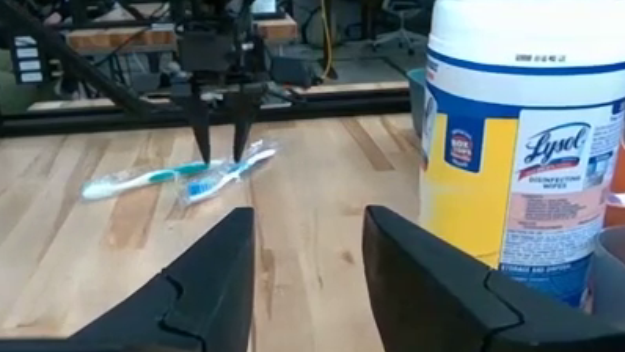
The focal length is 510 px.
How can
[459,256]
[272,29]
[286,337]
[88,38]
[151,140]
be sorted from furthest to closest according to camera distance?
[88,38] > [272,29] > [151,140] > [286,337] > [459,256]

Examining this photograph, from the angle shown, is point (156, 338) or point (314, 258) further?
point (314, 258)

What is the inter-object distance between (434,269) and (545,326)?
0.71 inches

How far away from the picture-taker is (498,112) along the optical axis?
0.201 metres

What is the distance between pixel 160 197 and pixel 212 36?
0.598ft

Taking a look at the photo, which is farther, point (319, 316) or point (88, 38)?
point (88, 38)

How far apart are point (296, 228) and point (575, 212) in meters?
0.287

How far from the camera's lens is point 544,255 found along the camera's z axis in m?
0.225

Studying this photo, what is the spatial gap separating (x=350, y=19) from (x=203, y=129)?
3867 millimetres

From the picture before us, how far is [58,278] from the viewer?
15.78 inches

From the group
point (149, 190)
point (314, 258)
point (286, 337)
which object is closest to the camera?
point (286, 337)

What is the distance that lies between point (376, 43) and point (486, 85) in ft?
14.014

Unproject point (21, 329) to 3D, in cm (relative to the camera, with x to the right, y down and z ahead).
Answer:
(-20.4, 10.8, 34.7)

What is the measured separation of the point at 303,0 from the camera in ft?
13.357

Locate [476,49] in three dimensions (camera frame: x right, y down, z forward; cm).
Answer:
(6.1, -4.7, 19.3)

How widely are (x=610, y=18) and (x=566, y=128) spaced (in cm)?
4.1

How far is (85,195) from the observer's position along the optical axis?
535 millimetres

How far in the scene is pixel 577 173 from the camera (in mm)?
209

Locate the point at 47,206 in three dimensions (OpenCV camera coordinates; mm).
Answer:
(-277, 32, 516)

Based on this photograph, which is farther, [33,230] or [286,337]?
[33,230]

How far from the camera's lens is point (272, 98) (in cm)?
77.9

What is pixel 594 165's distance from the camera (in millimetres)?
209

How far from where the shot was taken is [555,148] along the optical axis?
20.2 centimetres
